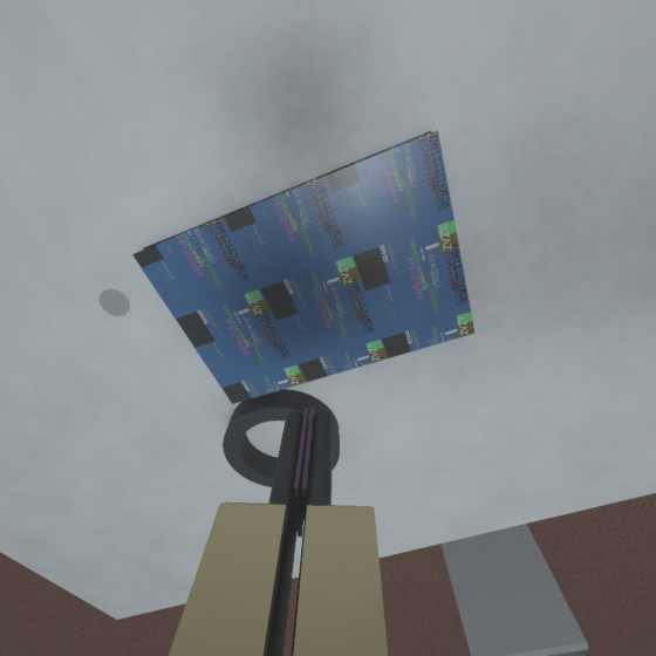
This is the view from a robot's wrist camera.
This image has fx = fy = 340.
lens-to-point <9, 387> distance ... 30.0 cm
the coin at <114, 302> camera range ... 25.6 cm
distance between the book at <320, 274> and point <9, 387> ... 30.2 cm
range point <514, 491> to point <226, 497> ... 31.8 cm
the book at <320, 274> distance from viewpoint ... 22.9 cm
